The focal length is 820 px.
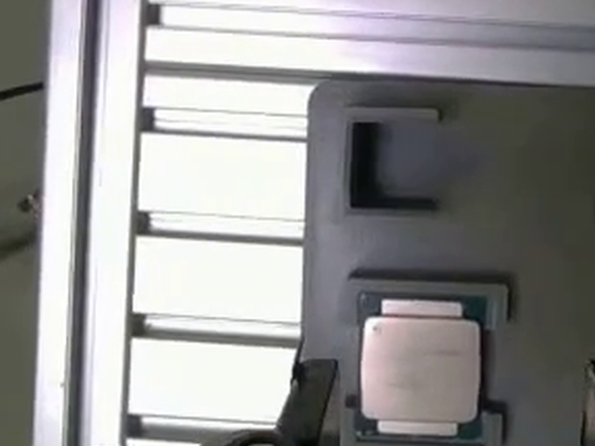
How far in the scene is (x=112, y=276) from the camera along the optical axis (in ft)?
1.078

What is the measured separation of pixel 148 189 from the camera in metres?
0.322

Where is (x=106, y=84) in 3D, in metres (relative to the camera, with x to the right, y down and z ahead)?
(-0.072, -0.053, 0.318)

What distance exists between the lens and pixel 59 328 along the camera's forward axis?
0.332 metres

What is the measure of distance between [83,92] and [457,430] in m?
0.187

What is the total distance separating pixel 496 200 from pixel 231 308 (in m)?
0.109

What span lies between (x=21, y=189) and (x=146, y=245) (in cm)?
94.5

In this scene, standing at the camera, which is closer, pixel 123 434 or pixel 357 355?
pixel 357 355

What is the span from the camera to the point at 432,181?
30.0 cm

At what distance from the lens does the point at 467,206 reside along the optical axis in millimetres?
299

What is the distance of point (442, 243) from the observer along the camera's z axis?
0.302 m

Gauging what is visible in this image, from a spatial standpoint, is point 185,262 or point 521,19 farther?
point 185,262

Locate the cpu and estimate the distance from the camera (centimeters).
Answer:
(423, 370), 29.5 centimeters

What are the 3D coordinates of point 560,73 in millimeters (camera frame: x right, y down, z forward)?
(98, -55, 293)

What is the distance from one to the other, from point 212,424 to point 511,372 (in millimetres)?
117

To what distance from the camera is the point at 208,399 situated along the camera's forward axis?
0.331 m

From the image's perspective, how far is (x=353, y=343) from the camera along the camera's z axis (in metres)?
0.309
